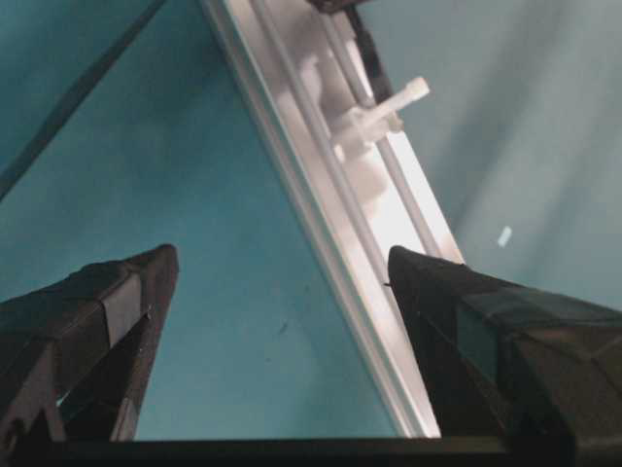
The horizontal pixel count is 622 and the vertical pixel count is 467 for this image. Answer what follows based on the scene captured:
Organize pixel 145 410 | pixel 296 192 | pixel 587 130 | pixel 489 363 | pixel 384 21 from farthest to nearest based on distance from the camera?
pixel 587 130, pixel 384 21, pixel 296 192, pixel 145 410, pixel 489 363

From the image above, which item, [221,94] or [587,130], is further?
[587,130]

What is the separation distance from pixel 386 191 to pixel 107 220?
5.06 inches

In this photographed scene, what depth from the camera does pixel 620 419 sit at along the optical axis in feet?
0.231

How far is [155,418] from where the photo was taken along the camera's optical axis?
10.48 inches

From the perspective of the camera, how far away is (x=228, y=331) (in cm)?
28.4

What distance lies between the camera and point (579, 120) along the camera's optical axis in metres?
0.387

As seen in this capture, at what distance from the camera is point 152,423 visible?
0.871 feet

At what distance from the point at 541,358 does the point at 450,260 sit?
0.731 ft

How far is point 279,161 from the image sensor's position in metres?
0.300

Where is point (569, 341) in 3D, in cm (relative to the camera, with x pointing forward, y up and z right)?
(8.5, -1.5, 3.7)

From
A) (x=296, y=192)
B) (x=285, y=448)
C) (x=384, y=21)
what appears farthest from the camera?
(x=384, y=21)

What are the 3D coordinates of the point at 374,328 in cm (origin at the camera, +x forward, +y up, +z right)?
(28.1, -4.5, 3.4)

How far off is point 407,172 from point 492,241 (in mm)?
81

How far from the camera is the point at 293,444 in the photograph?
75 millimetres

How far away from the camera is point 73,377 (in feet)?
0.312

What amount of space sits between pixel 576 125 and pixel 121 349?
0.341 meters

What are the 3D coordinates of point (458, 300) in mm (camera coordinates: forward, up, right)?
(110, -13, 28)

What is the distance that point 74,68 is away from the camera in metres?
0.277

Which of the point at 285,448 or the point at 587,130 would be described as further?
the point at 587,130

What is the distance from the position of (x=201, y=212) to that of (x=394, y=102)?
3.96 inches

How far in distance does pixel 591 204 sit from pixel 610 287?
0.052 meters

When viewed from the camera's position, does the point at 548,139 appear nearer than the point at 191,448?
No
